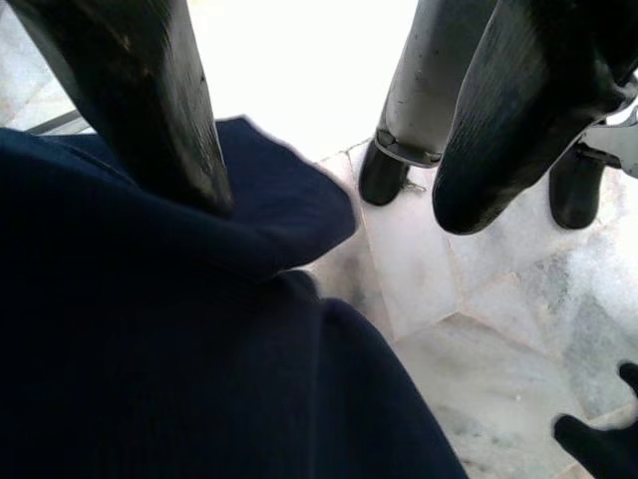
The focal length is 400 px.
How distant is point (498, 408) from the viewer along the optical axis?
574 millimetres

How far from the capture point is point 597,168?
1.757ft

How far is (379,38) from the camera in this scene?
591 millimetres

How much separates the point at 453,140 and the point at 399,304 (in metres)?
0.513

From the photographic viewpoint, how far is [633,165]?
416mm

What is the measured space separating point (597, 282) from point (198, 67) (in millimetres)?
674

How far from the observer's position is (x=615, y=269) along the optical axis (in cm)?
58.2

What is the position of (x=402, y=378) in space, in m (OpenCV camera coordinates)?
(0.030, 0.047, 0.140)

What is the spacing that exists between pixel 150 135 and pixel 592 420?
714mm

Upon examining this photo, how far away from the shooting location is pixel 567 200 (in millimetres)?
561

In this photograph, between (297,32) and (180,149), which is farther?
(297,32)

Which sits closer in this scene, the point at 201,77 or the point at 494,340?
the point at 201,77

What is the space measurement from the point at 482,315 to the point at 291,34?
1.665 feet

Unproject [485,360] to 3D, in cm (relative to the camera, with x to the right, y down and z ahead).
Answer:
(24.5, 16.6, 57.7)

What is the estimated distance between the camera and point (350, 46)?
23.28 inches

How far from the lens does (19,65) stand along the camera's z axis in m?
0.622

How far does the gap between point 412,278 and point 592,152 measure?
0.286 metres

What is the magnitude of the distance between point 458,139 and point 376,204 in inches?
19.87

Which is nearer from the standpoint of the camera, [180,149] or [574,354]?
[180,149]

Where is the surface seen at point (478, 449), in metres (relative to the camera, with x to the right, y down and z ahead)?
(0.232, 0.294, 0.572)

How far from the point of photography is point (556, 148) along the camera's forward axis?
0.216ft
